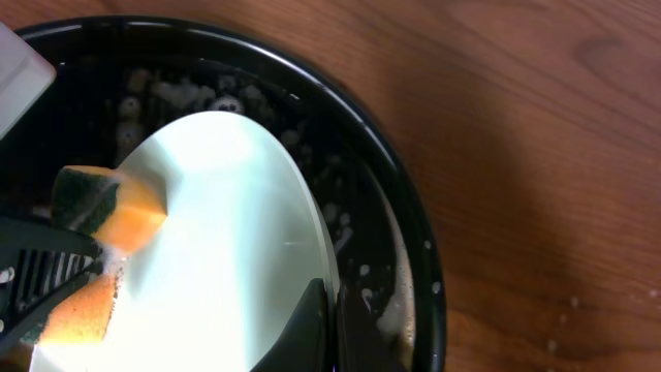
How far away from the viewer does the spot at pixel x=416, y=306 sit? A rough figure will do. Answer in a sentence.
The spot at pixel x=416, y=306 appears at a camera distance of 216 millimeters.
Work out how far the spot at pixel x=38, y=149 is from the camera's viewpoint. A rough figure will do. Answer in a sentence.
In this image, the depth of the spot at pixel x=38, y=149 is roughly 200 millimeters.
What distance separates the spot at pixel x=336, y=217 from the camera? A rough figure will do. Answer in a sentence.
The distance from the camera to the spot at pixel x=336, y=217 is 224 millimeters.
